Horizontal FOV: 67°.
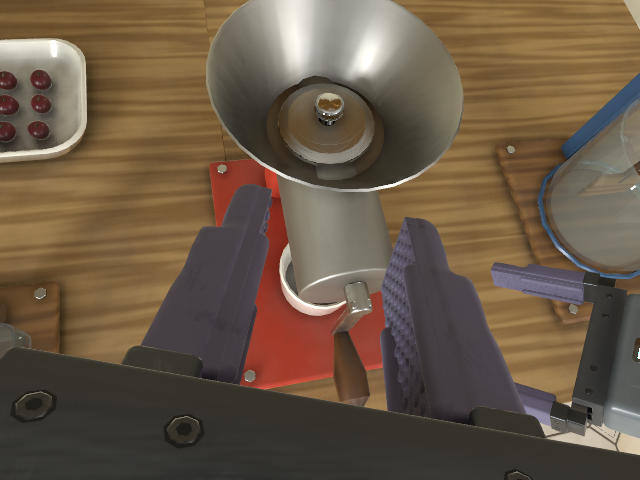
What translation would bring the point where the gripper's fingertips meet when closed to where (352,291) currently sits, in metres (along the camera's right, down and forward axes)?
(0.018, 0.033, 0.156)

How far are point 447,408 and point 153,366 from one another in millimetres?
51

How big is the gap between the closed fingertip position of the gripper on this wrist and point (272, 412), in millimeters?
94

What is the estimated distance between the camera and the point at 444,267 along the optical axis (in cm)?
12.5

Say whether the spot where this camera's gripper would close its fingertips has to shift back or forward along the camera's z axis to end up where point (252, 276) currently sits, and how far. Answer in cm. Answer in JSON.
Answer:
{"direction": "back", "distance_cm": 4.8}

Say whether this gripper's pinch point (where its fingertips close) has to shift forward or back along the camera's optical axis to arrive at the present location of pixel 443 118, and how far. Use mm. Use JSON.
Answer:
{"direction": "forward", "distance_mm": 153}

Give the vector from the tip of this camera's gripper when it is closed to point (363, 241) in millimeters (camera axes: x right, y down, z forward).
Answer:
(25, 1, 156)

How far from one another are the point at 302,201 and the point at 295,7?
132 millimetres

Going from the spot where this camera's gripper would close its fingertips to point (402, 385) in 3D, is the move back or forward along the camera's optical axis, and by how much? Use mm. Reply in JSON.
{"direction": "back", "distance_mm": 40}

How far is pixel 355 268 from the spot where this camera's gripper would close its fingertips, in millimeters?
150

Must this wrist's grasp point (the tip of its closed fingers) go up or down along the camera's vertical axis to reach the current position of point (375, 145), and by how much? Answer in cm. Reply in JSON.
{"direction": "up", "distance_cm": 6.7}

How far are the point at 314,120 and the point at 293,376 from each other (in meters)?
0.26

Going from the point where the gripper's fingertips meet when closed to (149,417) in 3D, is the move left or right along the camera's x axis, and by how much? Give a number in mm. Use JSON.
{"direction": "left", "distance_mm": 24}

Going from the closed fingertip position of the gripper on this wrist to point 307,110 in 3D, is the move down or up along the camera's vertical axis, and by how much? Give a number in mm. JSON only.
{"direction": "up", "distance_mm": 90}

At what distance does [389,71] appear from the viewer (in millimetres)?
343

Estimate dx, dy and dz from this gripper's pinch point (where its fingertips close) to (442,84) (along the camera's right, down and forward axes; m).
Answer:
(0.077, -0.102, 0.163)

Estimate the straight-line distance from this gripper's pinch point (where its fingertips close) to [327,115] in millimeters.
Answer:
179

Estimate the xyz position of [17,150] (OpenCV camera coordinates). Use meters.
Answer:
(-0.334, -0.099, 0.531)

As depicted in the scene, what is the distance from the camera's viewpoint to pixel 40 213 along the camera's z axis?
51.3 centimetres

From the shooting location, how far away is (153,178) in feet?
1.80
